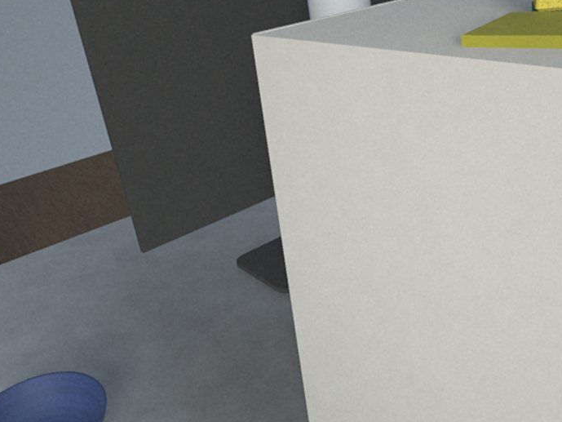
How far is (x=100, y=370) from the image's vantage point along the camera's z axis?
0.87 m

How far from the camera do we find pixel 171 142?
2.817 ft

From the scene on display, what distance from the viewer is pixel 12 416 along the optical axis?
0.77m

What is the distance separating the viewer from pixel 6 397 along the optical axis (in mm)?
768

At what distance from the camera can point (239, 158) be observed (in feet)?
3.09

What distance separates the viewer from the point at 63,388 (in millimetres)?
788

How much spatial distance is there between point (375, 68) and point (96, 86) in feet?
1.70

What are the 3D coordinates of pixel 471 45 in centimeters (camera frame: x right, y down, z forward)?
(10.7, -9.3, 32.0)

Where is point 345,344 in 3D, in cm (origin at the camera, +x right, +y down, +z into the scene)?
(5.9, 12.2, 51.7)

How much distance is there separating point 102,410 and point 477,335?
543 millimetres

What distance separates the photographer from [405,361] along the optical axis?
44.4cm

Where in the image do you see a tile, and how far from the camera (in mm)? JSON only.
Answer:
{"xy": [546, 30], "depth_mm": 303}

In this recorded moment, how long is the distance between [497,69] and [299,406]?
0.57 metres

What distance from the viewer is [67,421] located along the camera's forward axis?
2.531 feet
